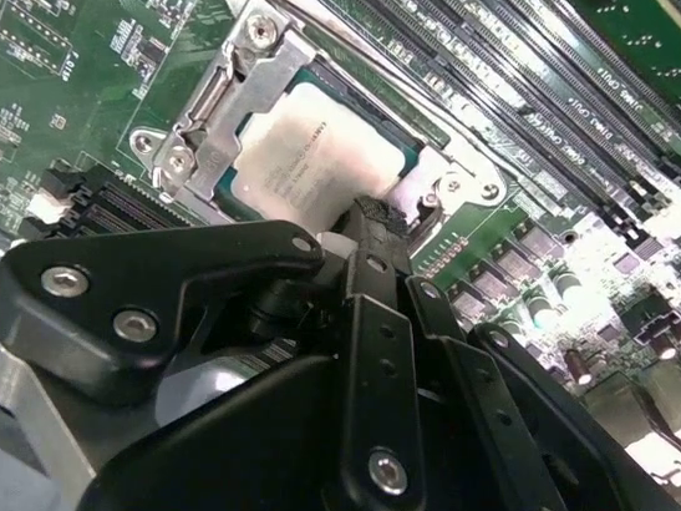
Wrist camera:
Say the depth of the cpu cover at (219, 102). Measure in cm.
Roughly 14.1 centimetres.
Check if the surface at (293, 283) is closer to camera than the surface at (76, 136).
Yes.
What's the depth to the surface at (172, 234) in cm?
Roughly 9.1 centimetres.
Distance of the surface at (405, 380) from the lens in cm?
Roughly 8.1 centimetres.
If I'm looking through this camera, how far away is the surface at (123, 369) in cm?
Roughly 6.5 centimetres.
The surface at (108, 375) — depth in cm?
Roughly 6.5 centimetres.
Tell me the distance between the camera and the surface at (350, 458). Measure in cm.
Roughly 6.2 centimetres.
